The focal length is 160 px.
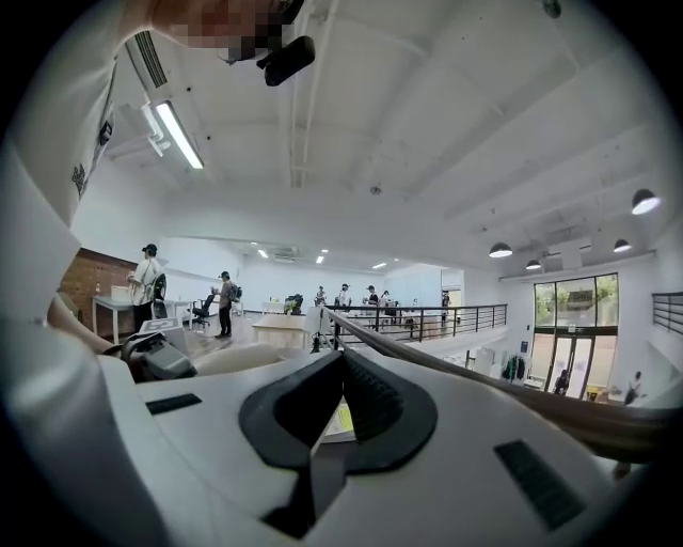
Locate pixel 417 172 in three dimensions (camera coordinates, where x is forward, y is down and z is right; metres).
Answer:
(2.860, -2.076, 1.545)

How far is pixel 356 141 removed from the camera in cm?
226.6

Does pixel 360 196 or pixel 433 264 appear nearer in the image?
pixel 360 196

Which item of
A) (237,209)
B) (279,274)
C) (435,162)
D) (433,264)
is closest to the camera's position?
(435,162)

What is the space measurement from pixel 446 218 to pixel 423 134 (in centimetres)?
279.4

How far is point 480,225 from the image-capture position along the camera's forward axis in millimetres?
4279

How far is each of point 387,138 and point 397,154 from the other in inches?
16.36

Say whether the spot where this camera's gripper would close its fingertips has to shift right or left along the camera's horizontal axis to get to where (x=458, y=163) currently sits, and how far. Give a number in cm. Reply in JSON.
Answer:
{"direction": "right", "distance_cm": 221.5}

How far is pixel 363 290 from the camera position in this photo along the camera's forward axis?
18.326ft

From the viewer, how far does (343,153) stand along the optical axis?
2526mm

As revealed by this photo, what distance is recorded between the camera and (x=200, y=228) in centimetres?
274.0

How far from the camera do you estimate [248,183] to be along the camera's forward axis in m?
2.99

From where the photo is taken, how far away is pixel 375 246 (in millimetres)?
3610

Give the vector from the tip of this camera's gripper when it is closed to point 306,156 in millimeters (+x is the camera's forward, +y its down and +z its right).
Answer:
(2264, -2035, -621)

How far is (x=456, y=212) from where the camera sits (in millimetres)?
3787

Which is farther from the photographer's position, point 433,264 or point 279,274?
point 279,274

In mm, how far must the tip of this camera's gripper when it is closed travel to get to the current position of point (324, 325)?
1081

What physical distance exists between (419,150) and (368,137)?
96.7cm

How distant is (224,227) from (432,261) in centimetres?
508.8

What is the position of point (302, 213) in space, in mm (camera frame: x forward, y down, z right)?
(3248, -1259, -871)

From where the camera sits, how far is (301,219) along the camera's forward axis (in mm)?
3237

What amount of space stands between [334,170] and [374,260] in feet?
10.91

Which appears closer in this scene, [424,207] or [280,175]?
[280,175]

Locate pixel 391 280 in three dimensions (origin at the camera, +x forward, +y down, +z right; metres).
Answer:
(5.923, 0.309, 1.799)

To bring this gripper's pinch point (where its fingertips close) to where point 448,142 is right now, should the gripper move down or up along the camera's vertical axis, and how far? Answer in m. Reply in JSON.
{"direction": "up", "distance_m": 2.279}

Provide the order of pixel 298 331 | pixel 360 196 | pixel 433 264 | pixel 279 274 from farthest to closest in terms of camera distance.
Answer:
1. pixel 279 274
2. pixel 433 264
3. pixel 360 196
4. pixel 298 331

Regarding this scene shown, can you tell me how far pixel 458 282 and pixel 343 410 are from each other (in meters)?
5.96
